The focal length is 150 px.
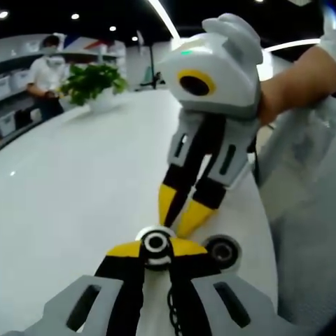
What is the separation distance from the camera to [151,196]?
19.5 cm

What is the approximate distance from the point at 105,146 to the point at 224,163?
29.6 cm

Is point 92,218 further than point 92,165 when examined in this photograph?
No

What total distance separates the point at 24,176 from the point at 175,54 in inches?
15.56

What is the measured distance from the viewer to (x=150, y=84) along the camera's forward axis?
176.5 cm

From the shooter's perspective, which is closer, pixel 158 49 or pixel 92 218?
pixel 92 218

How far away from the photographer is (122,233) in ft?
0.481

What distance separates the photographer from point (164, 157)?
282mm

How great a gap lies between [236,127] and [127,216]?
0.151 m

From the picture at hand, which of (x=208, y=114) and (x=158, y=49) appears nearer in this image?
(x=208, y=114)

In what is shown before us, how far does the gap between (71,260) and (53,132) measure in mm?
629

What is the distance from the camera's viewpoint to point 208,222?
0.525 ft

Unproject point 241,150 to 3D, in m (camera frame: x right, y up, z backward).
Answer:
(0.061, 0.014, -0.112)

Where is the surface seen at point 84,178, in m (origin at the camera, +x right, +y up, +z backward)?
(-0.143, -0.017, -0.230)

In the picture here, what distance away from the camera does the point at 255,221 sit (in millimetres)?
155

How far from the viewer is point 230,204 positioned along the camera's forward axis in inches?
7.14

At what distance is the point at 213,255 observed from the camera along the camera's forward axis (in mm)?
108
